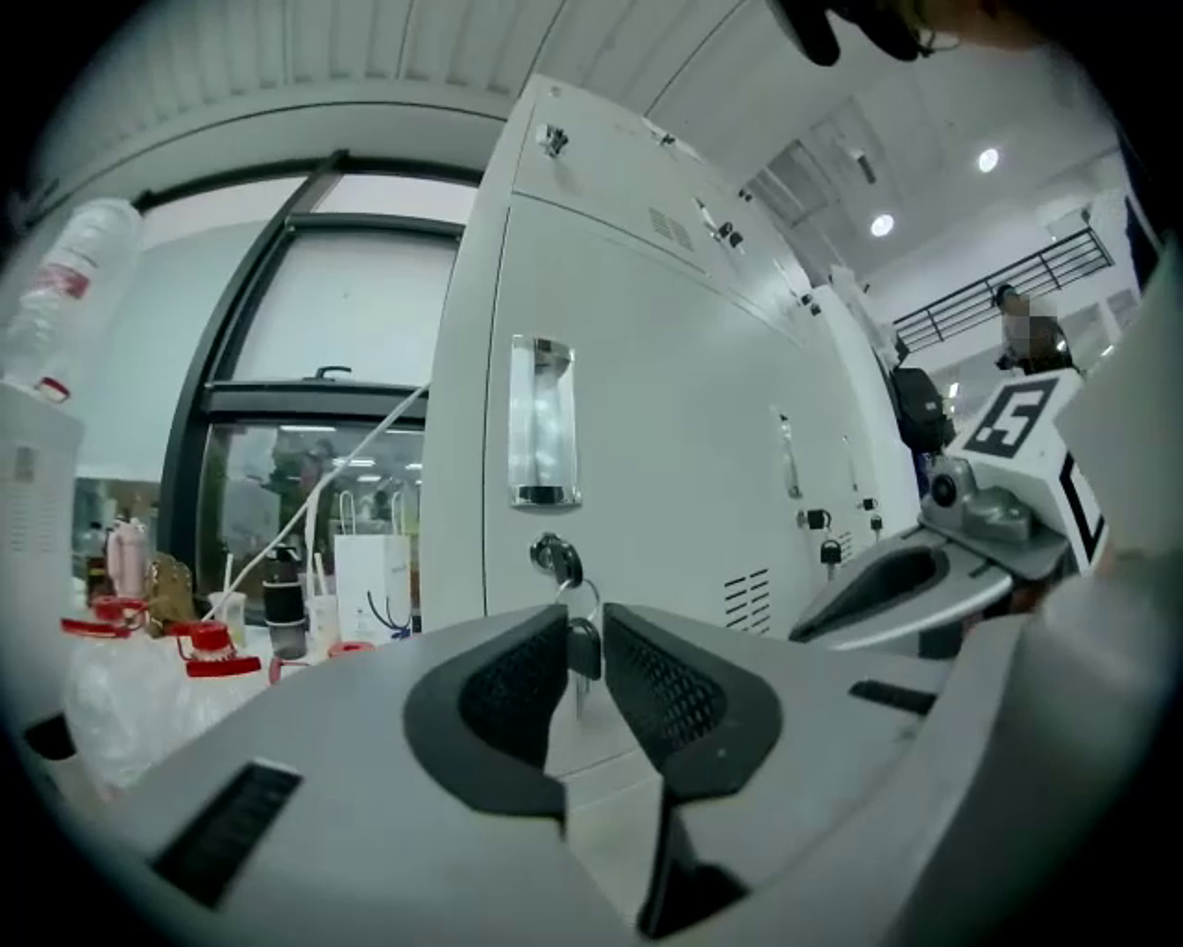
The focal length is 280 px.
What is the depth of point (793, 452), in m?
0.32
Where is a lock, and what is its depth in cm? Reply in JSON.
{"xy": [555, 557], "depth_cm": 15.8}
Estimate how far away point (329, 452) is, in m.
0.68
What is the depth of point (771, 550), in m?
0.25
